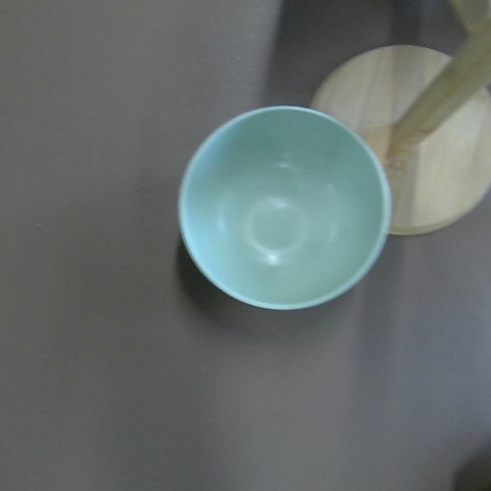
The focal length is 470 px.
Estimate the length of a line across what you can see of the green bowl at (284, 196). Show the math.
Physical span ≈ 13.0 cm
Edge pixels: (179, 208), (390, 208)
Span in pixels = 390 - 179 = 211 px
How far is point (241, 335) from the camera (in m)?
0.35
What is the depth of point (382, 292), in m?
0.36
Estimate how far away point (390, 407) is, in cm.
34.7
